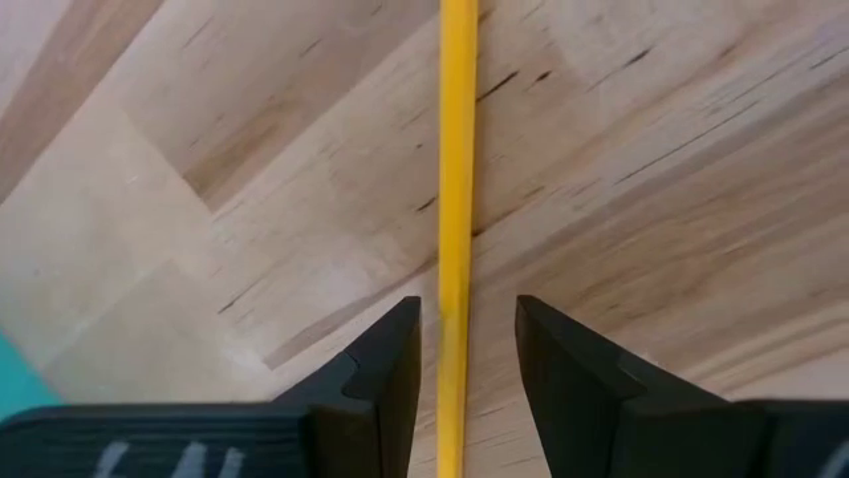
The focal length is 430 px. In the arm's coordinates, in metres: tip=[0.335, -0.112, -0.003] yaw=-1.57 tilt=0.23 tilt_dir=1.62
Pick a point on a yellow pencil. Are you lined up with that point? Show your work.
Yellow pencil: pixel (458, 60)
Spot straight below the gripper: (477, 304)
Gap right in the picture ≈ -0.007 m
Gap up in the picture ≈ 0.059 m
Picture right, in the arm's axes = (cos(yaw), sin(yaw)) = (cos(-1.57), sin(-1.57)) = (0.001, -1.000)
Picture up, in the arm's axes = (-sin(yaw), cos(yaw)) = (1.000, 0.001)
Move = gap right · picture right + gap up · picture up = -0.007 · (0.001, -1.000) + 0.059 · (1.000, 0.001) = (0.059, 0.007) m
Target = tip + move = (0.335, -0.112) + (0.059, 0.007) = (0.394, -0.105) m
Distance to move = √(0.059² + 0.007²) = 0.059 m
Lined up (within 0.02 m)? 0.059 ≥ 0.02, so no
